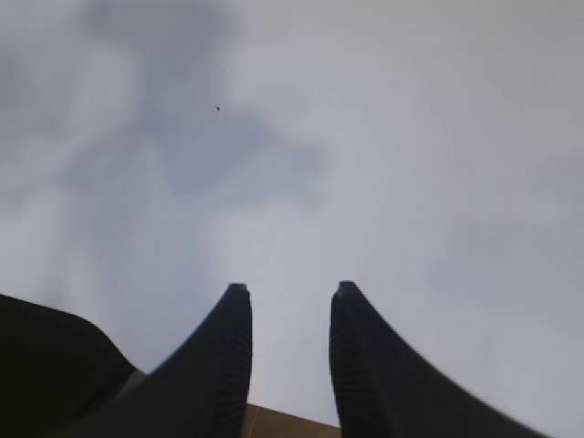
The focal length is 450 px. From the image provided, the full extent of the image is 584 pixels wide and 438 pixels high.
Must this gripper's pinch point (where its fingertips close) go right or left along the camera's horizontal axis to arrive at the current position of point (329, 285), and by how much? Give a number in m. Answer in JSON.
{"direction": "right", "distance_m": 0.026}

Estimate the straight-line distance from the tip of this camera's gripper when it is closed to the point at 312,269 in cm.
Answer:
19.1

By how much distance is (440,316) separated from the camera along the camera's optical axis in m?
0.319

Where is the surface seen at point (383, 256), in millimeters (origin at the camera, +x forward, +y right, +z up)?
(317, 63, -39)

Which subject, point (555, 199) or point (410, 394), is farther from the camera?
point (555, 199)

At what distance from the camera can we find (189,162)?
305mm

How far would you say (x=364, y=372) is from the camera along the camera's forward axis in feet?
0.255

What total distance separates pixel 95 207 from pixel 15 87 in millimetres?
93

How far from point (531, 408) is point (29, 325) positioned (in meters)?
0.344

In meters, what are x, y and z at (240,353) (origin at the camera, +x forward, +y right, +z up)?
(0.095, -0.011, -0.032)

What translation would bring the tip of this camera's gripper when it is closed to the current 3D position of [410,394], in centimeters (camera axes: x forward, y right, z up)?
(-5.1, 1.9, -0.4)

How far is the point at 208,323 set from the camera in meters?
0.094

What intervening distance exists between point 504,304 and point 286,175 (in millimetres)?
182

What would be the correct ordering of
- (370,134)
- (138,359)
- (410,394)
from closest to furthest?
(410,394) → (138,359) → (370,134)

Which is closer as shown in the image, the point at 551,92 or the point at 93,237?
the point at 93,237

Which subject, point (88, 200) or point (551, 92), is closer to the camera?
point (88, 200)

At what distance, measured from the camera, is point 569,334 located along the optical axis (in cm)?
33.1

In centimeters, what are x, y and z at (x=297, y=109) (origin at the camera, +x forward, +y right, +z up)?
(31.6, 0.2, 6.6)

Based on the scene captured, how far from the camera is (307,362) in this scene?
306 millimetres

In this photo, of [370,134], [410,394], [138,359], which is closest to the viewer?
[410,394]

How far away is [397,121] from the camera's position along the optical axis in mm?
325

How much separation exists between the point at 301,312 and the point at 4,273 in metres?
0.192

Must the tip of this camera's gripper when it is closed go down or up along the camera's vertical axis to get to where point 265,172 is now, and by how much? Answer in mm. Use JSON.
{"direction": "up", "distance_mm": 46}

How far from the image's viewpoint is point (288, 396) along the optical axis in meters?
0.303

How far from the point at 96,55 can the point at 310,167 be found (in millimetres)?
162

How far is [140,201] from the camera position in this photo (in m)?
0.299

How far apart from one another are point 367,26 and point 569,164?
7.24 inches
